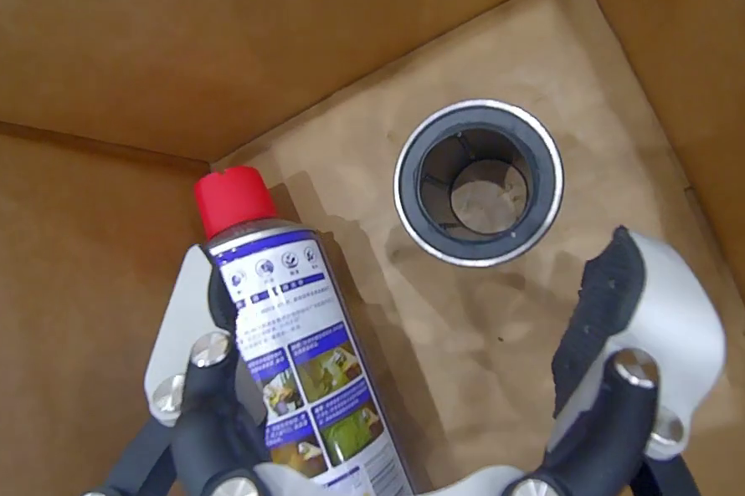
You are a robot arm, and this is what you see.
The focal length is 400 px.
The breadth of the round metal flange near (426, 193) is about 0.052 meters.
